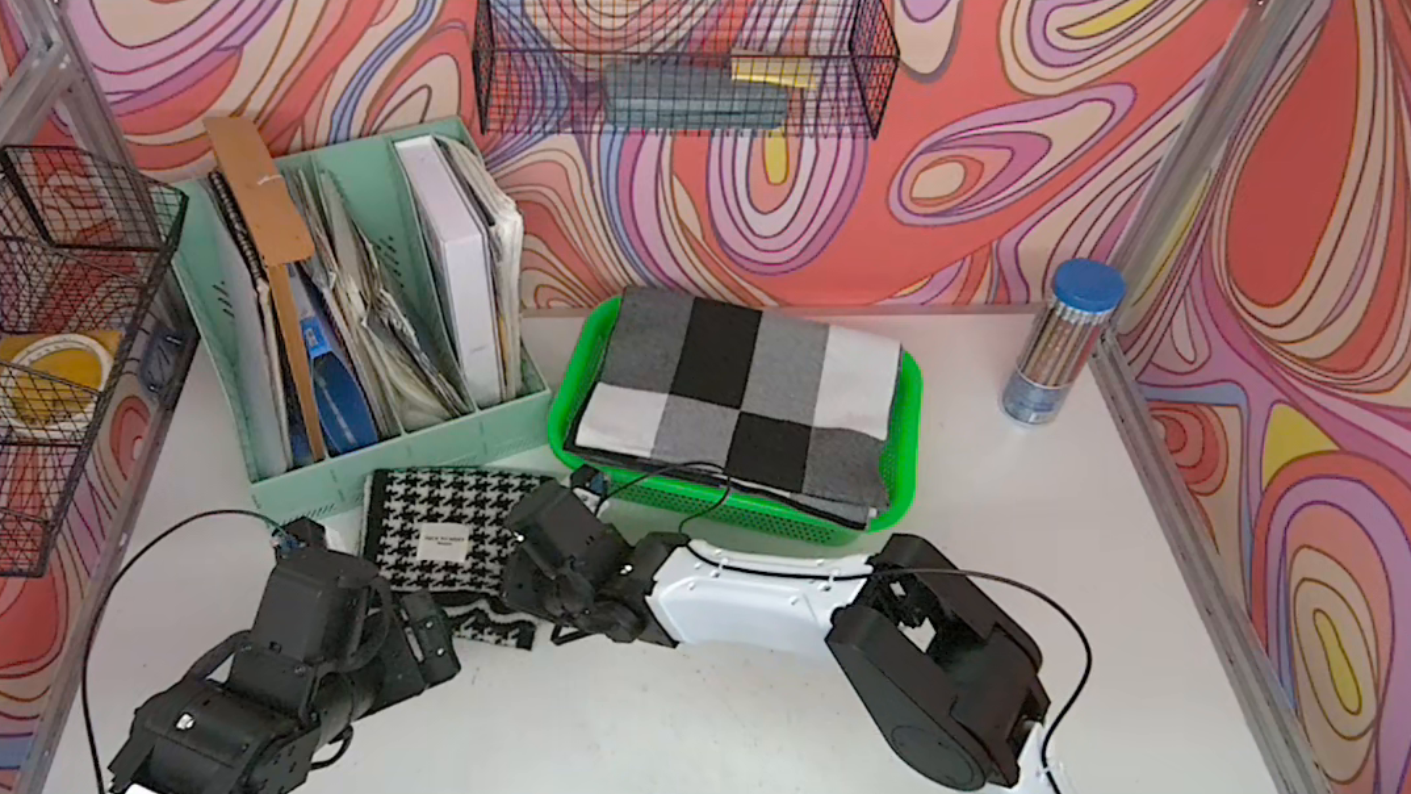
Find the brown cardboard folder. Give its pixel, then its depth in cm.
(285, 245), 81.2 cm
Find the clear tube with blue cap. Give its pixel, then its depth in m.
(1085, 292), 0.980 m
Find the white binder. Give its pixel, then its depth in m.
(413, 392), 1.055 m
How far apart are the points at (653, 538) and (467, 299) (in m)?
0.360
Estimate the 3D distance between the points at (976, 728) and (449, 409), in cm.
65.3
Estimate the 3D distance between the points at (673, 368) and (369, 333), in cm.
31.5
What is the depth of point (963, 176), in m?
1.123
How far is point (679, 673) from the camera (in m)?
0.927
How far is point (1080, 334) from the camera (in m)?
0.996
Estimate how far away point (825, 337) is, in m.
1.022
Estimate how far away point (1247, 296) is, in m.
1.007
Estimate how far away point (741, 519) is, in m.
0.995
